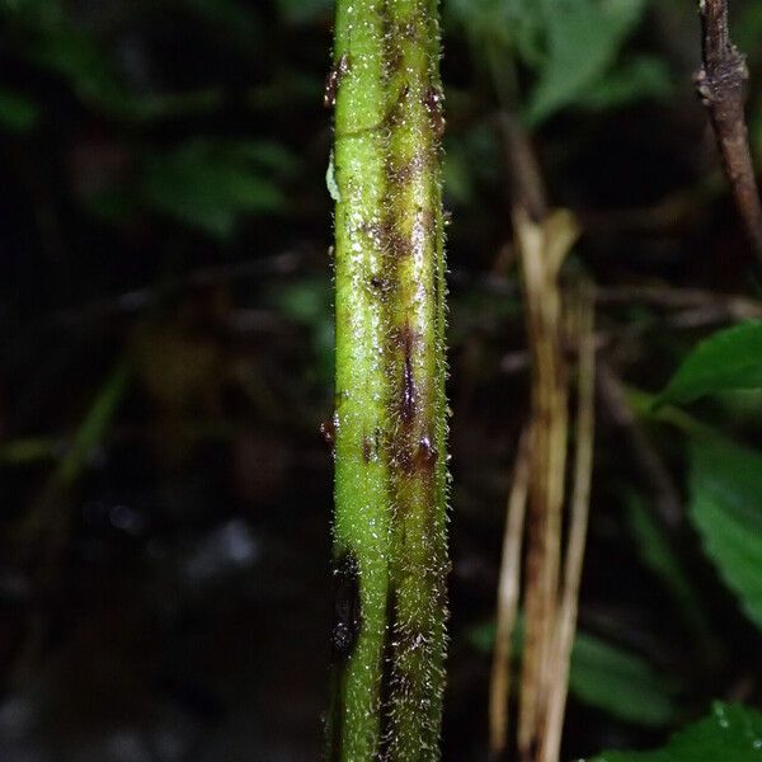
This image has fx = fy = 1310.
Input: How much is the width of the dry brown grass blade at (545, 454), in centimeters? Just the number.
Output: 0.5
Input: What's the straight distance from the thin brown twig at (507, 601) over to the dry brown grass blade at (545, 454), in centimeters? Just the number.
Output: 2.4
